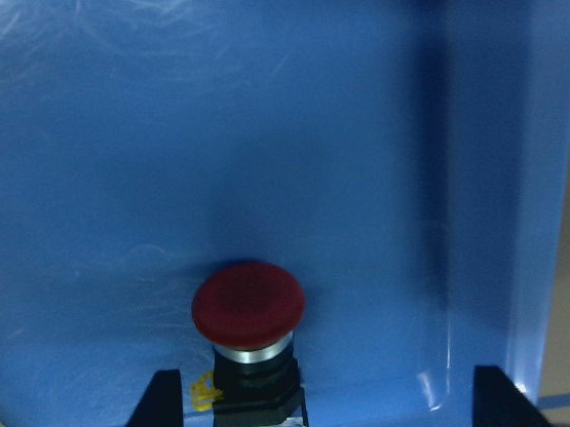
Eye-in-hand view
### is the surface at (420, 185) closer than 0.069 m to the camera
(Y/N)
N.

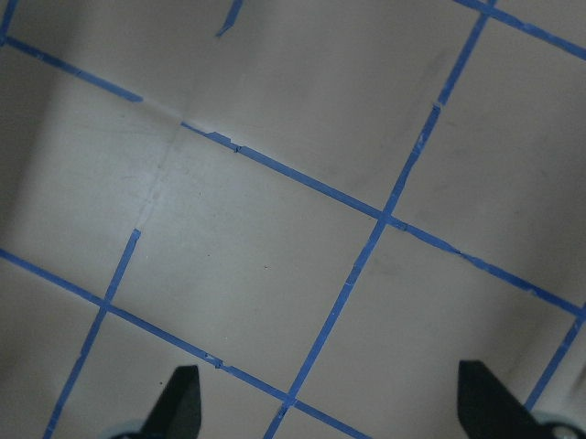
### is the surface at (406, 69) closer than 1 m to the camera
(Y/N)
Y.

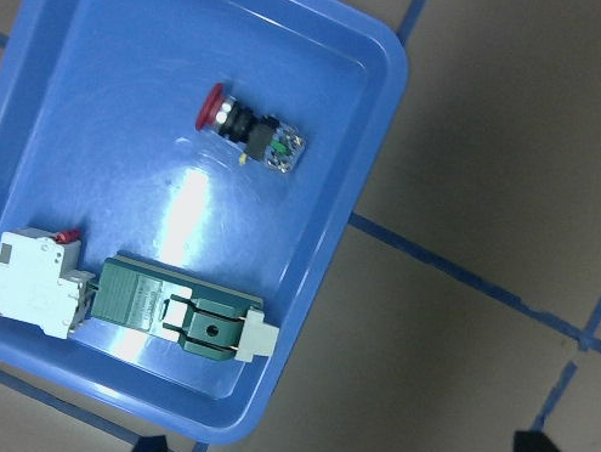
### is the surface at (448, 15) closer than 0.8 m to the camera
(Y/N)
Y.

